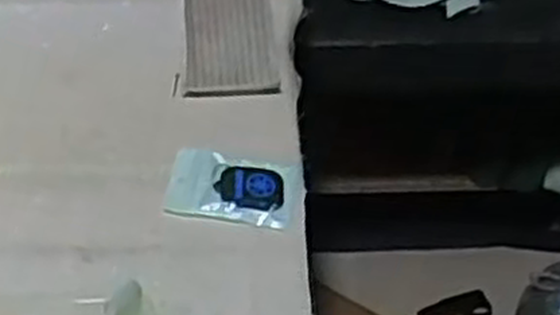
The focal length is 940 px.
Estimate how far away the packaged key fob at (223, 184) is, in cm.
73.8
